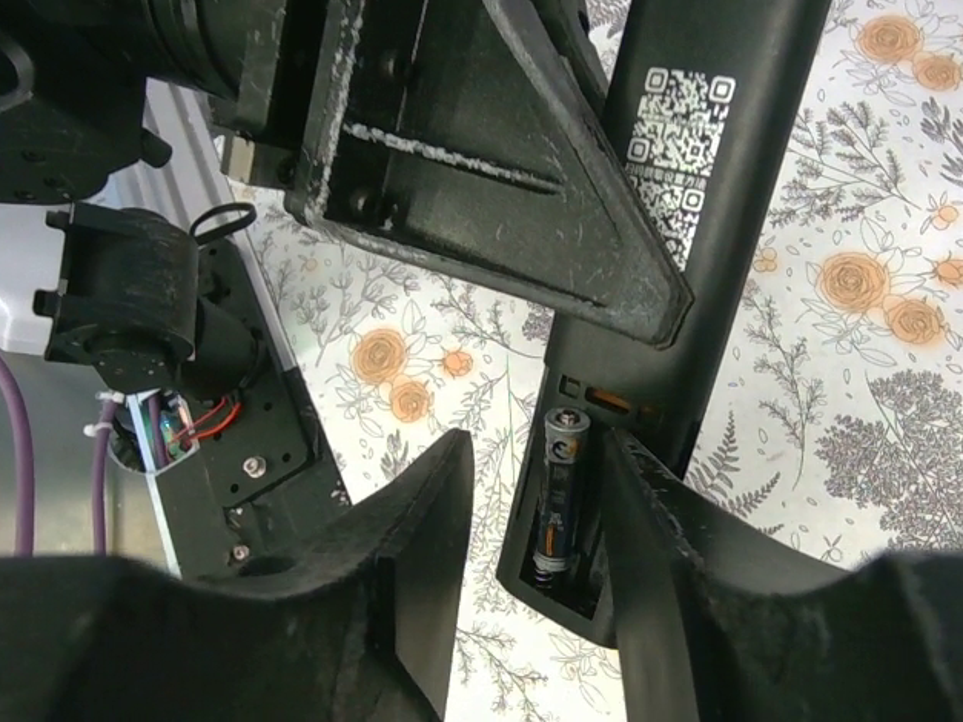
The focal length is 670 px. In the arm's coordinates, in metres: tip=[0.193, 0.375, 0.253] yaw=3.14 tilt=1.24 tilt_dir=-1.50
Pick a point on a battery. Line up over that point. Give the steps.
Battery: pixel (567, 423)
Spot straight below the gripper: (538, 445)
Error right in the picture ≈ 0.007 m
Error up in the picture ≈ 0.004 m
Picture right, in the arm's axes = (cos(yaw), sin(yaw)) = (cos(3.14), sin(3.14)) = (-1.000, 0.002)
Picture up, in the arm's axes = (-sin(yaw), cos(yaw)) = (-0.002, -1.000)
Move = error right × picture right + error up × picture up = 0.007 × (-1.000, 0.002) + 0.004 × (-0.002, -1.000) = (-0.007, -0.004) m
New position = tip + move = (0.193, 0.375) + (-0.007, -0.004) = (0.186, 0.371) m
Distance to move = √((-0.007)² + (-0.004)²) = 0.008 m
Lined up before the move (within 0.02 m)? 0.008 < 0.02, so yes
